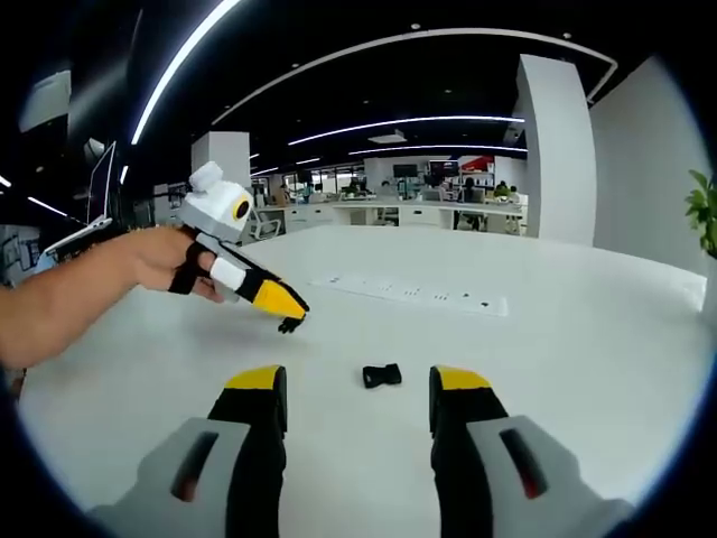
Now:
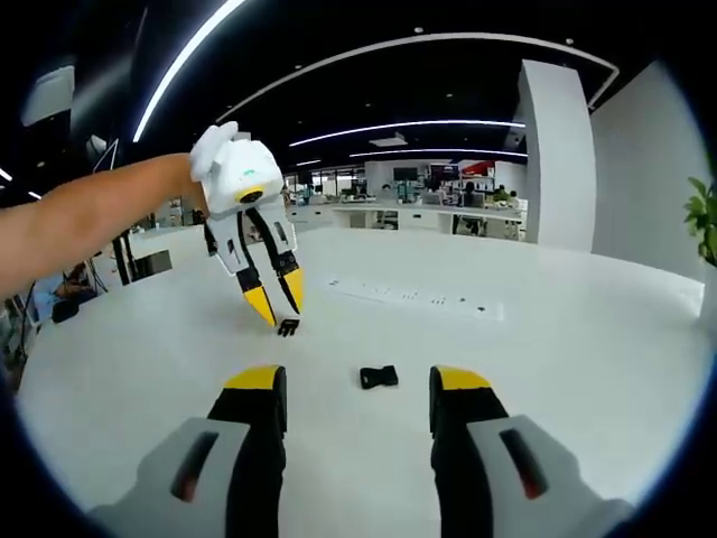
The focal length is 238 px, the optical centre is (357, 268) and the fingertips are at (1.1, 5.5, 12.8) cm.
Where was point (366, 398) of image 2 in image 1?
[368, 397]
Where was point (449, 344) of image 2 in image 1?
[452, 341]
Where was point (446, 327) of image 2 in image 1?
[448, 324]
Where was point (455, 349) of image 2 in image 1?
[458, 345]
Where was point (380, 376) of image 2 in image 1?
[383, 374]
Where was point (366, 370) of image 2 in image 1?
[369, 369]
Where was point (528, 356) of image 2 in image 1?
[533, 353]
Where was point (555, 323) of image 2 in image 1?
[560, 318]
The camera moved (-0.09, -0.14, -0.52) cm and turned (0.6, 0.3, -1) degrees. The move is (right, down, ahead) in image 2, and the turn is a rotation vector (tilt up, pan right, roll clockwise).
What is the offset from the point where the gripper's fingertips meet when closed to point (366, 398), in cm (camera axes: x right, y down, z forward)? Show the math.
Match in image 1: (368, 397)
Lens distortion: too large to triangulate
Estimated depth ≈ 15.8 cm
Right of the camera ≈ 0.7 cm
Down from the camera ≈ 9.7 cm
Offset = (right, down, depth) - fingertips = (0.7, 9.7, 15.8) - (1.1, 5.5, 12.8) = (-0.4, 4.2, 3.0) cm
Would the fingertips close on that exact spot? no
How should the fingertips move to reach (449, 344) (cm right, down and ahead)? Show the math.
Match in image 1: (452, 341)
Lens distortion: small
Without the rotation = (452, 341) rotated by (-0.6, -0.3, 1) degrees = (450, 345)
Shift in x = 450 - 449 = 1 px, too small to triangulate
Estimated depth ≈ 21.4 cm
Right of the camera ≈ 9.2 cm
Down from the camera ≈ 7.5 cm
Offset = (right, down, depth) - fingertips = (9.2, 7.5, 21.4) - (1.1, 5.5, 12.8) = (8.1, 2.0, 8.6) cm
Would the fingertips close on that exact spot? no
